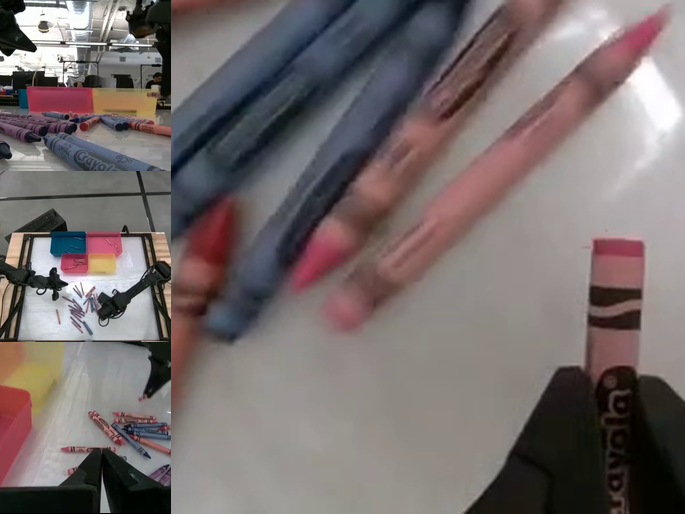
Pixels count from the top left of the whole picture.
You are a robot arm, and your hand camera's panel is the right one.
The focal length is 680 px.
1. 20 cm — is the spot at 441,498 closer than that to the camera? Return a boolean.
true
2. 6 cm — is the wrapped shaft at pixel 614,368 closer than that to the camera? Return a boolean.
false
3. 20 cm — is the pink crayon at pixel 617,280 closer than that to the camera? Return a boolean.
true
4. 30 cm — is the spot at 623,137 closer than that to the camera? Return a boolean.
true
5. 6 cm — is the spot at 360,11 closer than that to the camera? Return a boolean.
false
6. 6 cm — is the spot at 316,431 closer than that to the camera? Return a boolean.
false
